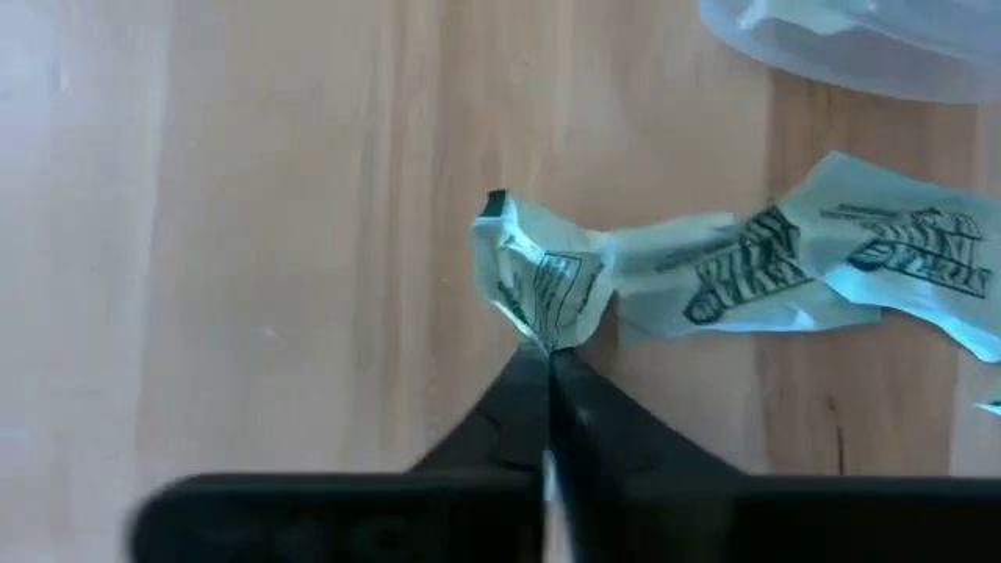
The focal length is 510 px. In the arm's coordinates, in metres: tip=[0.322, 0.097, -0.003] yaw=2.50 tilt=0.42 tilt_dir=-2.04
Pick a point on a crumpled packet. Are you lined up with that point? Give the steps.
Crumpled packet: pixel (540, 282)
Spot straight below the gripper: (550, 375)
Gap right in the image ≈ -0.002 m
Gap up in the image ≈ 0.019 m
Image right, in the arm's axes = (cos(yaw), sin(yaw)) = (cos(2.50), sin(2.50)) = (-0.801, 0.598)
Image up, in the arm's axes = (-sin(yaw), cos(yaw)) = (-0.598, -0.801)
Move = gap right · image right + gap up · image up = -0.002 · (-0.801, 0.598) + 0.019 · (-0.598, -0.801) = (-0.010, -0.016) m
Goal = tip + move = (0.322, 0.097) + (-0.010, -0.016) = (0.312, 0.081) m
Length of the move = √((-0.010)² + (-0.016)²) = 0.019 m
Lined up (within 0.02 m)? 0.019 < 0.02, so yes
